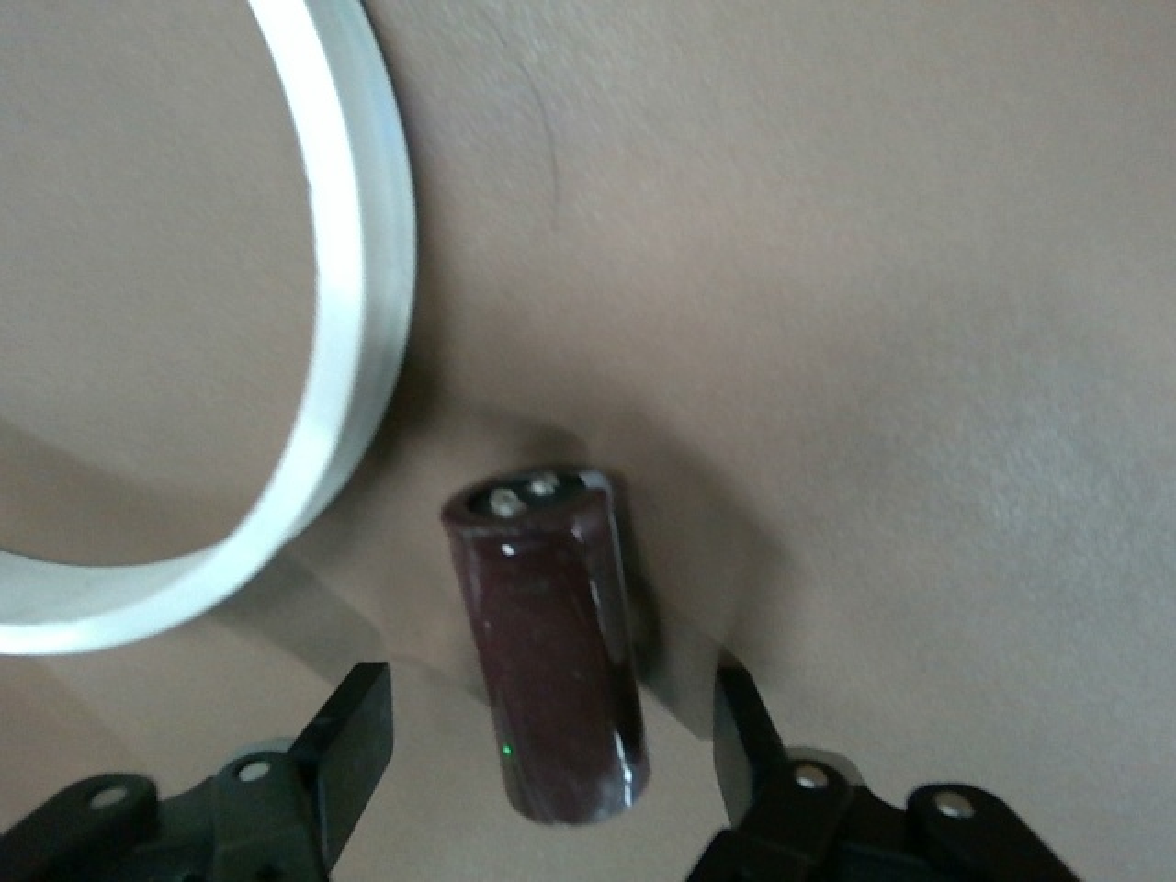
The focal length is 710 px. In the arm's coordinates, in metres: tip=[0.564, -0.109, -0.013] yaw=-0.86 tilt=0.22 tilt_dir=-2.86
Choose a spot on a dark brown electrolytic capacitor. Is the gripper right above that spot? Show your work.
Dark brown electrolytic capacitor: at (533, 533)
Going straight down, the gripper lands at: (549, 718)
Error right in the image ≈ 0.005 m (as if seen from straight overhead; perspective puts the point's pixel left of the landing spot)
Error up in the image ≈ 0.061 m
Image right, in the arm's axes = (cos(yaw), sin(yaw)) = (cos(-0.86), sin(-0.86)) = (0.652, -0.758)
Image up, in the arm's axes = (-sin(yaw), cos(yaw)) = (0.758, 0.652)
Move = error right × image right + error up × image up = 0.005 × (0.652, -0.758) + 0.061 × (0.758, 0.652) = (0.049, 0.036) m
New position = tip + move = (0.564, -0.109) + (0.049, 0.036) = (0.613, -0.073) m
Distance to move = √(0.049² + 0.036²) = 0.061 m
Lined up (within 0.02 m)? 0.061 ≥ 0.02, so no
